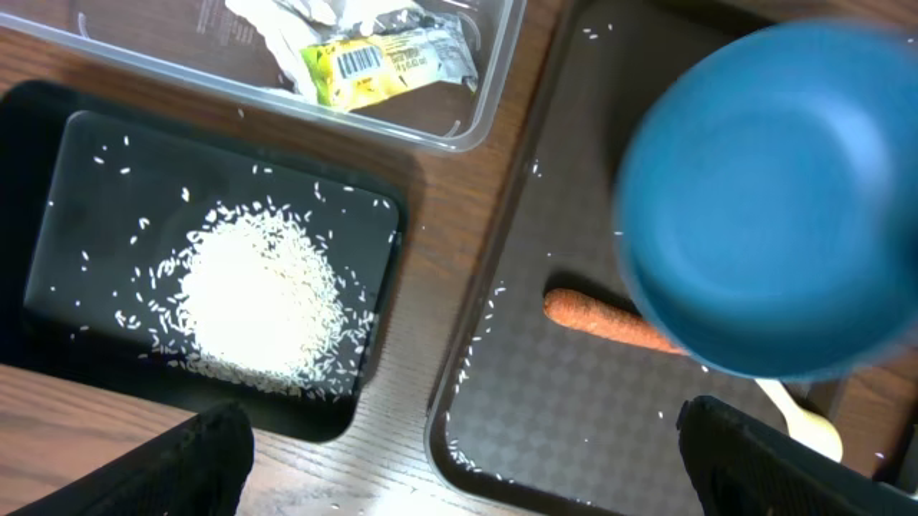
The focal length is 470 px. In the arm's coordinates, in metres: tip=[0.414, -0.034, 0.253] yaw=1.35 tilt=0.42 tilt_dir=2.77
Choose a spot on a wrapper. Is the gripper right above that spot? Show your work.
Wrapper: pixel (382, 65)
Spot straight below the gripper: (437, 289)
Offset right in the picture ≈ -0.036 m
Offset up in the picture ≈ 0.147 m
Picture right, in the arm's axes = (cos(yaw), sin(yaw)) = (cos(1.35), sin(1.35)) = (0.219, 0.976)
Picture up, in the arm's axes = (-sin(yaw), cos(yaw)) = (-0.976, 0.219)
Move = offset right × picture right + offset up × picture up = -0.036 × (0.219, 0.976) + 0.147 × (-0.976, 0.219) = (-0.151, -0.003) m
New position = tip + move = (0.414, -0.034) + (-0.151, -0.003) = (0.263, -0.037) m
Distance to move = √((-0.151)² + (-0.003)²) = 0.151 m
Lined up (within 0.02 m)? 0.151 ≥ 0.02, so no
